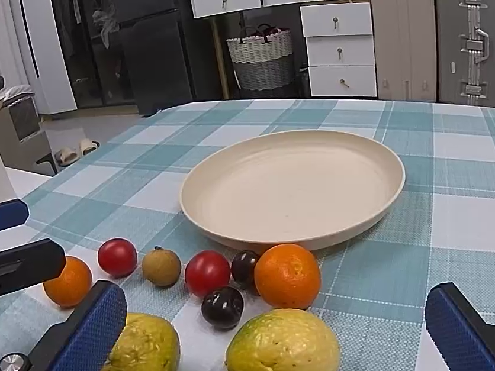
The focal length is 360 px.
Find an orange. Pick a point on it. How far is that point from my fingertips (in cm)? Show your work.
Where the fingertips would meet: pixel (278, 286), depth ≈ 12.9 cm
Orange: pixel (286, 274), depth ≈ 20.9 cm
Ahead = object depth - fingertip depth = 20.9 - 12.9 = 8.0 cm
Right of the fingertips ≈ 0.5 cm
Down from the fingertips ≈ 1.6 cm
Total distance = sqrt(ahead^2 + right^2 + down^2) = sqrt(8.0^2 + 0.5^2 + 1.6^2) = 8.2 cm
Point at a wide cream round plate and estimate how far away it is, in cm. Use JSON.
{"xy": [312, 189], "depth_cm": 34.9}
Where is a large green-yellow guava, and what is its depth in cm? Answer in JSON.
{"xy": [283, 355], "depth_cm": 14.5}
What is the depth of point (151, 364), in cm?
15.3
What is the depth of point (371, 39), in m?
1.701
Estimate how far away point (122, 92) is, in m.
2.579
